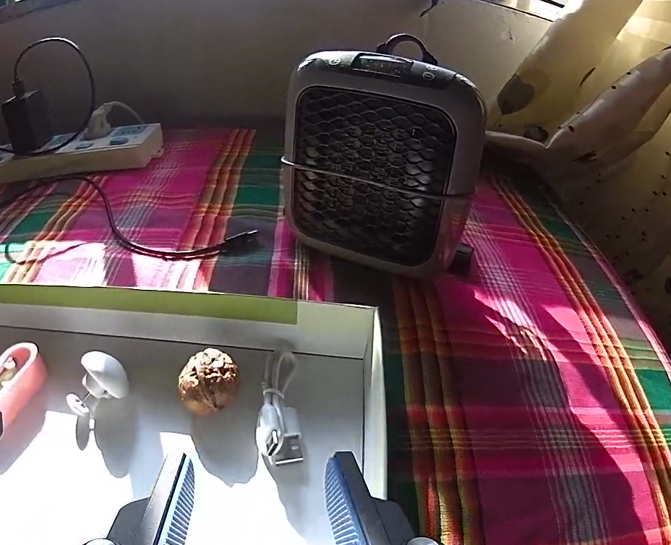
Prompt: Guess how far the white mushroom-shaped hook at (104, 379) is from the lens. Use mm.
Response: 174

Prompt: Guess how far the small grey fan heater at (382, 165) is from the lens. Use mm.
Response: 246

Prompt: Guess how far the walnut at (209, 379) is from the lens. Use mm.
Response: 178

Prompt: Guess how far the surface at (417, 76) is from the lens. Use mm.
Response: 219

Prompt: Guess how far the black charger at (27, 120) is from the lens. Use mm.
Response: 379

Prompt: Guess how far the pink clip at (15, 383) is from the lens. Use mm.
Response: 168

